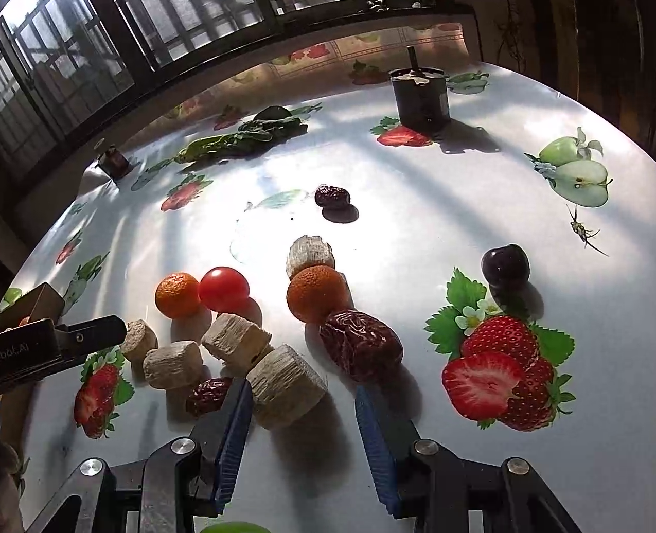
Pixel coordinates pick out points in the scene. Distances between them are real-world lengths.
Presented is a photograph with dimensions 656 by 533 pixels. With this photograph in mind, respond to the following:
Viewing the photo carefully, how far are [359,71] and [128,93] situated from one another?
1249mm

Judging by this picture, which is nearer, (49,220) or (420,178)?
(420,178)

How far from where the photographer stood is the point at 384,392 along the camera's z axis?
13.6cm

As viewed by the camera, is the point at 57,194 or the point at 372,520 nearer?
the point at 372,520

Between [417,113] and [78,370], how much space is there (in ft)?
1.324

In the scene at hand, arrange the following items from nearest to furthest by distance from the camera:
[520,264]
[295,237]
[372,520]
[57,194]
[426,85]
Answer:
1. [372,520]
2. [520,264]
3. [295,237]
4. [426,85]
5. [57,194]

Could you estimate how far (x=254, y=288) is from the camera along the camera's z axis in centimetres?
20.5

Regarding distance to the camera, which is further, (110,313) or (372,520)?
(110,313)

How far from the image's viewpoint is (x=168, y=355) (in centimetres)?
15.1

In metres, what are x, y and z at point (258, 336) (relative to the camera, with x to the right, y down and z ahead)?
(-0.035, 0.035, 0.155)

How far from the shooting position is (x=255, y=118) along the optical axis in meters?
0.381

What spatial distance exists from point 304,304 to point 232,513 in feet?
0.363

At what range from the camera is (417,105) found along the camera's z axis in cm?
28.6

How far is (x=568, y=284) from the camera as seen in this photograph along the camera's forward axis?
14.4 cm

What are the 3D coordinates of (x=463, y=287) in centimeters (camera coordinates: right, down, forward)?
(7.5, 1.0, 16.3)

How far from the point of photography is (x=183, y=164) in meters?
0.439

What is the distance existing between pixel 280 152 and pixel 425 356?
11.40 inches

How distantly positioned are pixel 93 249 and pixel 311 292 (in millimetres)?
366

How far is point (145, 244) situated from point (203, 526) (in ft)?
0.921

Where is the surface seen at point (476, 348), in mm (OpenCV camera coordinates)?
(73, 37, 137)

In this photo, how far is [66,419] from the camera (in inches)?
6.47

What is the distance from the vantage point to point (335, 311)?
157 millimetres

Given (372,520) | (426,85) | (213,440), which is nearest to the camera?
(213,440)
